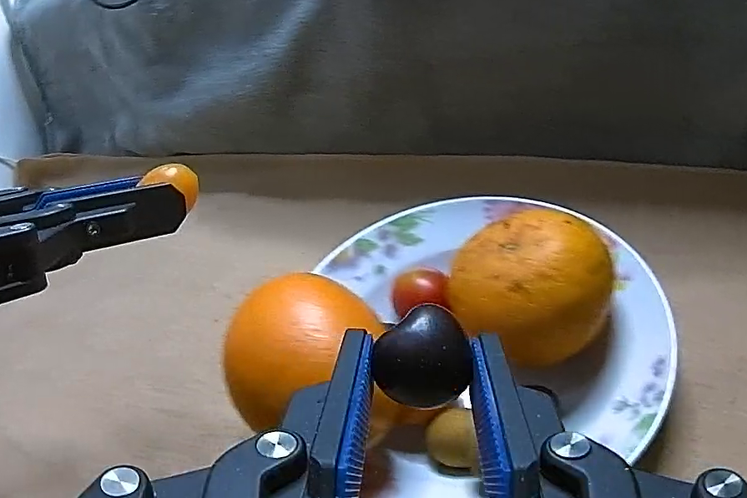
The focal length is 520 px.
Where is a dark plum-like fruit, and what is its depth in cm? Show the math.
Position in the image: (421, 356)
Edges: (386, 395), (463, 330)
Span in pixels = sqrt((463 - 386)**2 + (395 - 330)**2) = 101 px
True span ~ 2.4 cm
Distance from the camera = focal length * true span / span in pixels = 520 * 2.4 / 101 = 12.4 cm
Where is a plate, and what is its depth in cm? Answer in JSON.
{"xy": [650, 358], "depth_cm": 19.4}
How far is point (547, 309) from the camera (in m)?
0.192
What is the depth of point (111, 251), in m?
0.362
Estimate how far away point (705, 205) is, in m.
0.275
